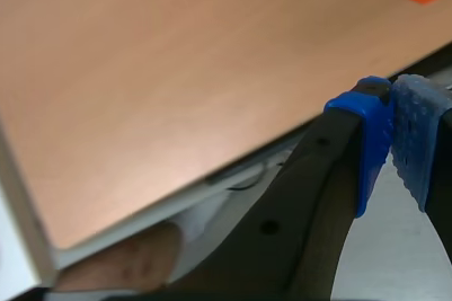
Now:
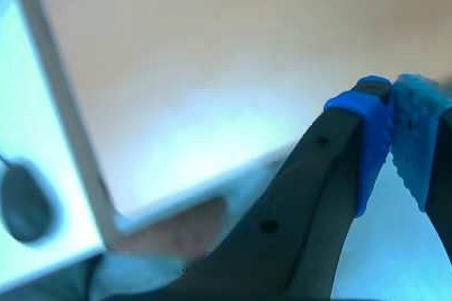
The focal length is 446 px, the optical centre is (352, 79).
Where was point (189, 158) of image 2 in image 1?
[127, 184]
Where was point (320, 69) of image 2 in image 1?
[251, 84]
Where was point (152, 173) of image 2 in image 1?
[90, 203]
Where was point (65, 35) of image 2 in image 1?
out of view
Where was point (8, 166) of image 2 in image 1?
out of view
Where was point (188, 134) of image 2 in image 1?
[125, 160]
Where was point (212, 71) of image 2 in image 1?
[145, 95]
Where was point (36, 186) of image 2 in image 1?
out of view
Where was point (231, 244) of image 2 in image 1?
on the gripper
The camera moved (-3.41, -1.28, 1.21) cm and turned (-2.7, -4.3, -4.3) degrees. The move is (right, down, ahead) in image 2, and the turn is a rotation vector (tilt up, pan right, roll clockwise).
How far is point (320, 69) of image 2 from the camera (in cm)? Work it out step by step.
Same point in image 1: (251, 84)
Lens distortion: small
With the camera's turn undone = (251, 84) rotated by (2.7, 4.3, 4.3) degrees = (286, 57)
Disparity in x = 286 − 320 = -34 px
Pixels from centre = 286 − 352 = -66 px
Depth = (focal length × move right − pixels from centre × move ahead) ÷ disparity = (446 × (-3.41) − (-66) × 1.21) ÷ (-34) = (-1520.86 − (-79.86)) ÷ (-34) = -1441 ÷ (-34) = 42.4 cm
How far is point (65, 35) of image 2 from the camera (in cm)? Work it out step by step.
Same point in image 1: out of view, so can't triangulate
Depth by eye ≈ 53.3 cm
